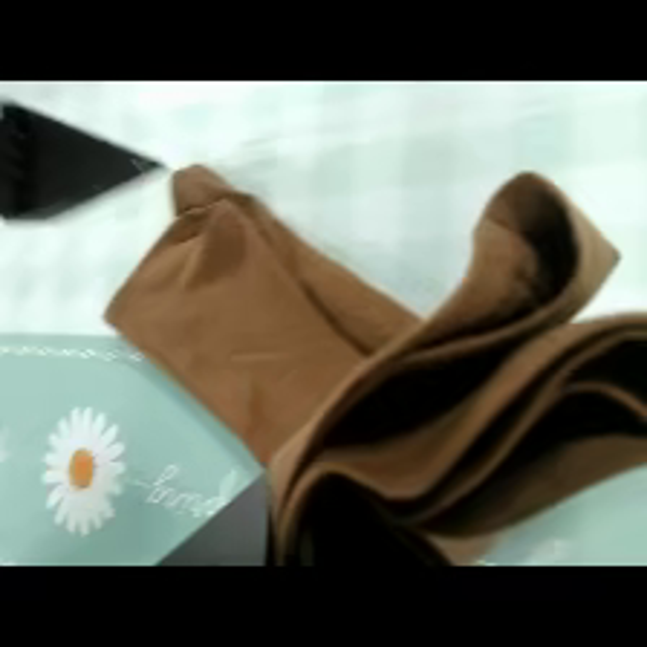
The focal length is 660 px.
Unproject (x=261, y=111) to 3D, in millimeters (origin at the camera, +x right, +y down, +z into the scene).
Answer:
(-17, -213, 569)

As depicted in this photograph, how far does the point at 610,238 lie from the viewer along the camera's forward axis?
400mm

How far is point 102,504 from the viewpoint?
0.567 meters

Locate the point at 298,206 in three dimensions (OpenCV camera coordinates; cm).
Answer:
(1.5, -12.4, 53.4)

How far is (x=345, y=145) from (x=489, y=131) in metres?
0.112

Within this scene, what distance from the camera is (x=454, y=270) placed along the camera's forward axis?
0.452 m

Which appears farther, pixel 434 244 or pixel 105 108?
pixel 105 108

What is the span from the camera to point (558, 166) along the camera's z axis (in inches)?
16.71

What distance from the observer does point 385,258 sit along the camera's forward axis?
1.587 feet

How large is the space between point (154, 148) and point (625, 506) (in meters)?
0.502

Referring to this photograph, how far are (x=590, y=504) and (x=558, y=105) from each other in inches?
9.92

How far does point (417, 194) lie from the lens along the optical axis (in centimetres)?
47.7

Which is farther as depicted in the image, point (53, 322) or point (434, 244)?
point (53, 322)

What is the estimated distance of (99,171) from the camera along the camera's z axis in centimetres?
68.3

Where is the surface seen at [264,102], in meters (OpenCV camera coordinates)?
(-0.014, -0.221, 0.568)

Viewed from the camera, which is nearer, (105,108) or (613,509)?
(613,509)

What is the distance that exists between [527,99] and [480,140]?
37mm

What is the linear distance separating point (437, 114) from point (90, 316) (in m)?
0.372

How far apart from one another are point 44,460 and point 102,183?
11.16 inches

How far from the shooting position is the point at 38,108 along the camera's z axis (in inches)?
29.83

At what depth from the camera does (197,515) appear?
514mm
